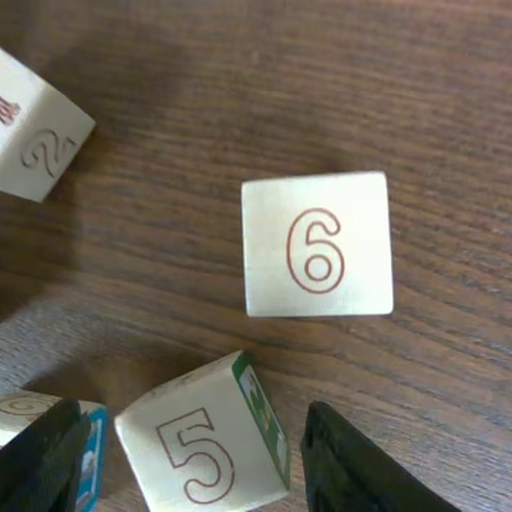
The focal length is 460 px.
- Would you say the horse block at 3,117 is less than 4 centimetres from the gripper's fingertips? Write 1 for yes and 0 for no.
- 0
